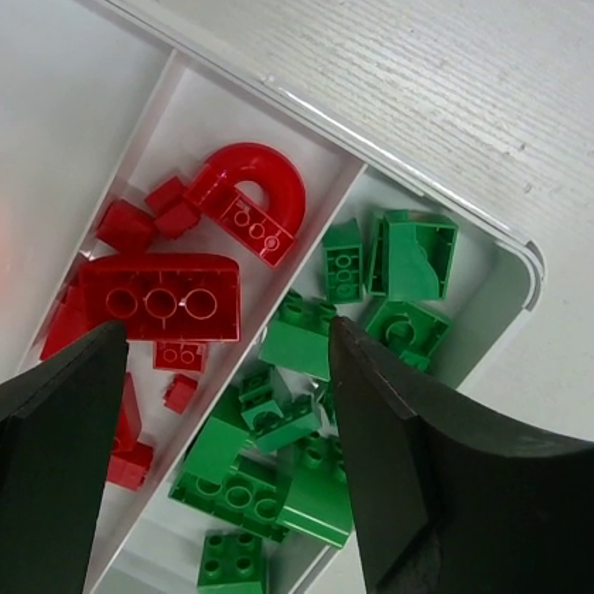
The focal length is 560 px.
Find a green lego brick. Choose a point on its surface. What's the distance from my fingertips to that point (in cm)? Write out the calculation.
Where the fingertips would meet: at (226, 331), depth ≈ 14.9 cm
Green lego brick: at (232, 566), depth ≈ 27.5 cm
Forward = object depth − fingertip depth = 27.5 − 14.9 = 12.6 cm
Right of the fingertips ≈ -0.1 cm
Down from the fingertips ≈ 13.3 cm
Straight-line distance = √(forward² + right² + down²) = √(12.6² + (-0.1)² + 13.3²) = 18.3 cm
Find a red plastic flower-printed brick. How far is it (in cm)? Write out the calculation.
Location: (169, 296)
Opposite edges: (86, 297), (239, 297)
Apparent size = 239 − 86 = 153 px
True size ≈ 6.2 cm
Distance from the camera = focal length × true size ÷ apparent size = 560 × 6.2 ÷ 153 = 22.7 cm
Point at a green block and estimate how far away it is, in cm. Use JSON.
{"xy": [342, 241], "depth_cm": 22.7}
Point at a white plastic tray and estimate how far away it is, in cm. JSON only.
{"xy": [3, 102], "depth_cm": 23.6}
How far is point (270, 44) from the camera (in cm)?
23.1
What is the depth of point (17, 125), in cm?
23.9
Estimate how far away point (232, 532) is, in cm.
29.4
